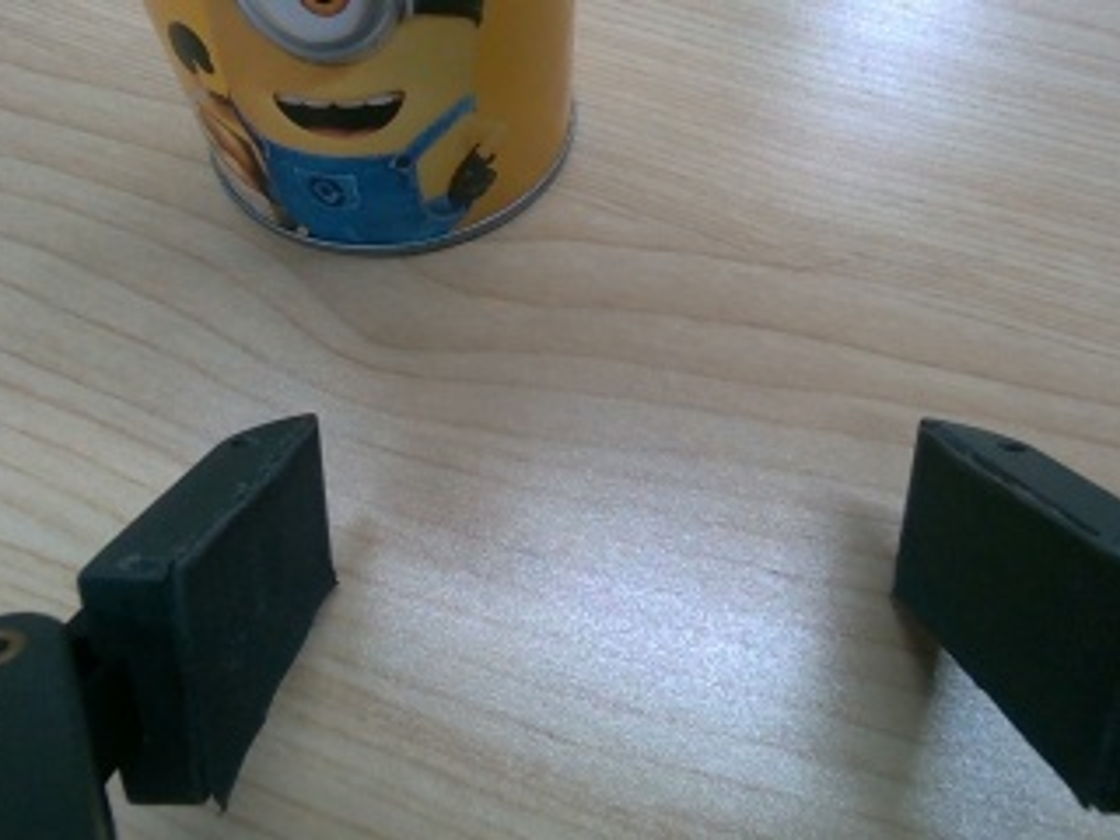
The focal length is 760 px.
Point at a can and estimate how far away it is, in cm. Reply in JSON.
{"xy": [386, 113], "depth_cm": 10.6}
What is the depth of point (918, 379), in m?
0.119
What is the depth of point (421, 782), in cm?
9.2
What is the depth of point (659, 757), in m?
0.094
